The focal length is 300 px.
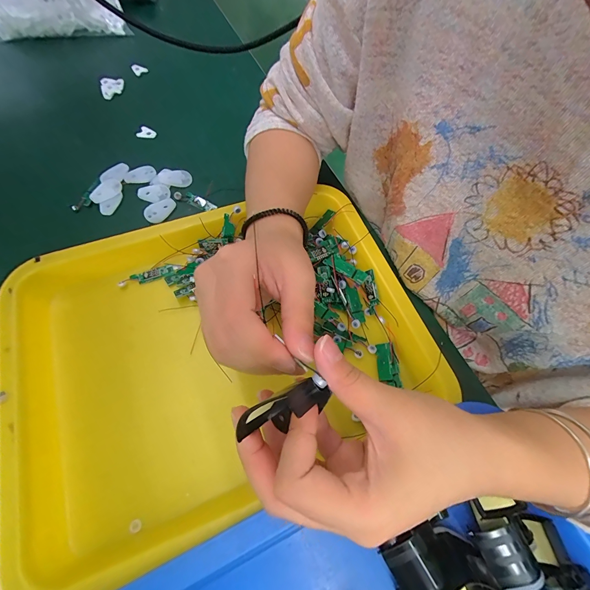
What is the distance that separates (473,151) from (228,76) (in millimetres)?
409

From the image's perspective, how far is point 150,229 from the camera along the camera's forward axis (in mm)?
296

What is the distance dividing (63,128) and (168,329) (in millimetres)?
333

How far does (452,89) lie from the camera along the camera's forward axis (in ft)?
0.629

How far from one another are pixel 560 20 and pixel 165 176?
350 millimetres

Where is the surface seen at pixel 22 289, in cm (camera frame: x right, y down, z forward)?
(-23.7, -0.5, 26.6)

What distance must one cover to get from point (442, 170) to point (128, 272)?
11.57 inches

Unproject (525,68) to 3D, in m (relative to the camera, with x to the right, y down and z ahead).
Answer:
(0.122, -0.120, 0.161)

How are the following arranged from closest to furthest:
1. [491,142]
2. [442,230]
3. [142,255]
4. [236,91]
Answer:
1. [491,142]
2. [442,230]
3. [142,255]
4. [236,91]

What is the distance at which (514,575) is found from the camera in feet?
0.663

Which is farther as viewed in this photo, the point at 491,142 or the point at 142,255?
the point at 142,255

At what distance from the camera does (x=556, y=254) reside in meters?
0.193

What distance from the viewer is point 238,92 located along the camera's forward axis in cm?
48.1

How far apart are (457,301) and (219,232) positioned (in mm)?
236

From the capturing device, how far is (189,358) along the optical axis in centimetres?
27.2

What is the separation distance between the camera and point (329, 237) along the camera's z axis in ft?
1.012

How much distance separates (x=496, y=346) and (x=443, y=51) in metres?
0.235

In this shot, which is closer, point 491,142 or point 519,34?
point 519,34

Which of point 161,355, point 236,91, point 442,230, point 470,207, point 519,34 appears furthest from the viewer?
point 236,91

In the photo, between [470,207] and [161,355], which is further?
[161,355]

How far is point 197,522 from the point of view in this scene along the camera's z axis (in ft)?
0.671

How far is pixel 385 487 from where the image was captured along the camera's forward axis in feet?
0.414

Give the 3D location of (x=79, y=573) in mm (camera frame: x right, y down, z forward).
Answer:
(-135, 175, 192)
